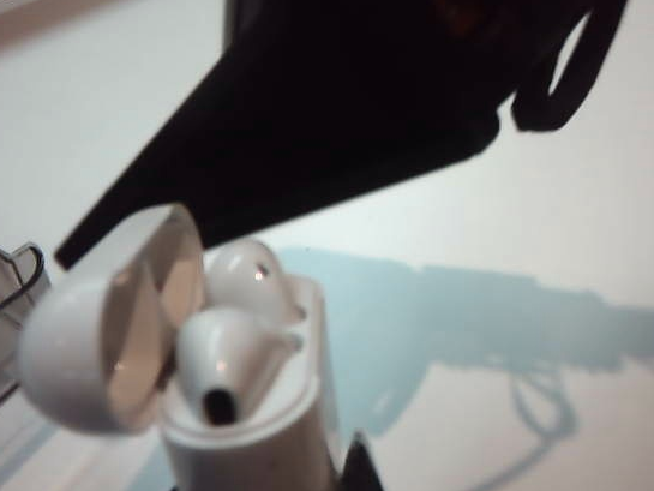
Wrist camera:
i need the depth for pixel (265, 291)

Approx. 0.079 metres.

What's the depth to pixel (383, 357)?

Approx. 0.283 metres.

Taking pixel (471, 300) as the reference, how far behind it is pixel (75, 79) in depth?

Approx. 0.157 metres.

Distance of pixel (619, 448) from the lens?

Approx. 0.251 metres.

